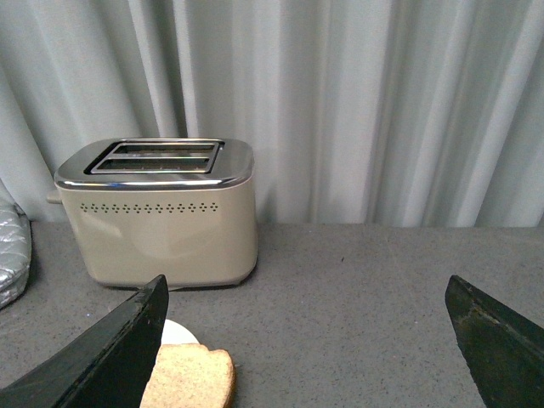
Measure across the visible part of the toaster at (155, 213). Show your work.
Physical size ≈ 23.7 cm
Edges: (67, 213), (254, 213)
Apparent size = 254 - 67 = 187 px
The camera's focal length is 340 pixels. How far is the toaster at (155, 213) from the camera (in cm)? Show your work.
Depth = focal length · physical size / apparent size = 340 · 23.7 / 187 = 43.1 cm
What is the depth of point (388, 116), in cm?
58.3
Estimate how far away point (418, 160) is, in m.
0.591
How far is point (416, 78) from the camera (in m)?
0.548
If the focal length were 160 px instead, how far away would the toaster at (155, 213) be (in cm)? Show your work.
Depth = focal length · physical size / apparent size = 160 · 23.7 / 187 = 20.3 cm
